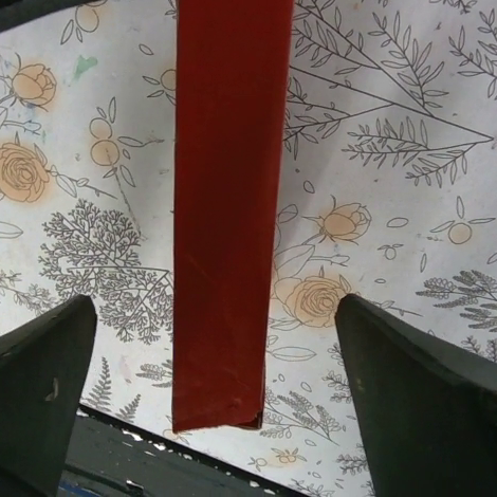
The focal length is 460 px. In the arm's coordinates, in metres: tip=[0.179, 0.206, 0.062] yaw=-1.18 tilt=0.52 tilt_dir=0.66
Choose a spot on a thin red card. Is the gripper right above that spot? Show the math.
Thin red card: pixel (234, 29)
Where the gripper would land: (215, 304)
Gap right in the image ≈ 0.010 m
Gap up in the image ≈ 0.078 m
Image right, in the arm's axes = (cos(yaw), sin(yaw)) = (cos(-1.18), sin(-1.18)) = (0.381, -0.925)
Image up, in the arm's axes = (-sin(yaw), cos(yaw)) = (0.925, 0.381)
Move = gap right · image right + gap up · image up = 0.010 · (0.381, -0.925) + 0.078 · (0.925, 0.381) = (0.076, 0.020) m
New position = tip + move = (0.179, 0.206) + (0.076, 0.020) = (0.255, 0.226) m
Length of the move = √(0.076² + 0.020²) = 0.079 m
Lined up (within 0.02 m)? 0.079 ≥ 0.02, so no
